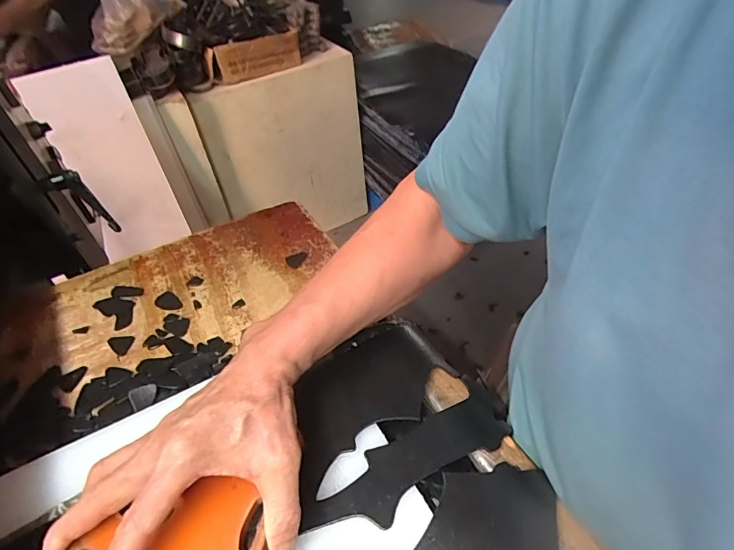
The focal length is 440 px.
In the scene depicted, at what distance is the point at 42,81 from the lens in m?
1.104

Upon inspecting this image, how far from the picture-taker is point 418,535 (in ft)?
0.935

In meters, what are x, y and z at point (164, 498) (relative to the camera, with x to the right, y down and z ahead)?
(-0.115, 0.128, 0.252)

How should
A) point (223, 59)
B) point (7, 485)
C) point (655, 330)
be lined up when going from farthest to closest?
point (223, 59)
point (7, 485)
point (655, 330)

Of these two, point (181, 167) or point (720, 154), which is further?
point (181, 167)

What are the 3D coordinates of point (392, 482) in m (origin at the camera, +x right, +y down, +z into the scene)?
(0.018, 0.146, 0.310)

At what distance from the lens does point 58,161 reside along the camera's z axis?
76.0cm

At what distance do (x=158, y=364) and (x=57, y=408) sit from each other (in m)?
0.092

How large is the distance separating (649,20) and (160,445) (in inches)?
13.28

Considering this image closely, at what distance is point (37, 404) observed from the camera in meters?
0.410

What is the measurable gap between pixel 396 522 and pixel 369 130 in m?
1.564

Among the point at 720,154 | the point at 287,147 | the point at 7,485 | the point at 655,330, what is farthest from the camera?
the point at 287,147

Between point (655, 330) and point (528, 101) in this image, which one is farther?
point (528, 101)

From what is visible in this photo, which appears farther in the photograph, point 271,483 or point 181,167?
point 181,167

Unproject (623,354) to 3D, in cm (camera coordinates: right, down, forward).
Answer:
(13.4, 4.2, 23.0)

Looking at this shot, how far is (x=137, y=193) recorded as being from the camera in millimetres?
1417

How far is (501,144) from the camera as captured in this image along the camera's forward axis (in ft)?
0.955

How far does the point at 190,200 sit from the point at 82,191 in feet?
3.024

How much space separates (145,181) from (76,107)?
10.81 inches

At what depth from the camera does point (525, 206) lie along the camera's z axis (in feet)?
1.040

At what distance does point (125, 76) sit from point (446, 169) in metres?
1.354

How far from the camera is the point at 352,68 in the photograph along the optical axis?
4.992 feet

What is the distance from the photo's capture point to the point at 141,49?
4.883 ft
